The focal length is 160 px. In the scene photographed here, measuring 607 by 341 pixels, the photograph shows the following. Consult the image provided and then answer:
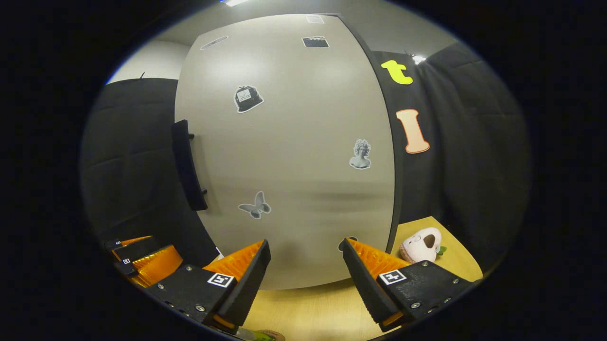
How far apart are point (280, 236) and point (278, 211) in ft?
0.184

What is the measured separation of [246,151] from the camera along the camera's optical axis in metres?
0.191

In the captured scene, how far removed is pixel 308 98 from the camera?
181mm

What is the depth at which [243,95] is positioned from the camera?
0.171m

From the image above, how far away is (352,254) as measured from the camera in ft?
0.363

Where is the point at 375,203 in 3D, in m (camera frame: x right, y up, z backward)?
(0.120, -0.056, -0.233)

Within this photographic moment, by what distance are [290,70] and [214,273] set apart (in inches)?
10.50

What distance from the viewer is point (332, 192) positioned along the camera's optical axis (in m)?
0.218

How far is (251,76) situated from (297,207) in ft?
0.759

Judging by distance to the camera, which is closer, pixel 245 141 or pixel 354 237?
pixel 245 141

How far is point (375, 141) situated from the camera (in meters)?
0.206

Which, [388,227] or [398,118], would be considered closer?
[388,227]

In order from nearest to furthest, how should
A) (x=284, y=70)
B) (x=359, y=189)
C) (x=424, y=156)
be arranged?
(x=284, y=70)
(x=359, y=189)
(x=424, y=156)

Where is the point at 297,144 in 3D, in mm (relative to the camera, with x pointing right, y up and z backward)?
(-10, 44, -196)

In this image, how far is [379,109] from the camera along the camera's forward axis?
0.194 meters

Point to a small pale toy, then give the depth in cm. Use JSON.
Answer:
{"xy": [421, 244], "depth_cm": 33.1}

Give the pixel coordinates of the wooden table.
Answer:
[303, 312]

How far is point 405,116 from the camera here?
63.7 centimetres

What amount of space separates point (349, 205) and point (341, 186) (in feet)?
0.135
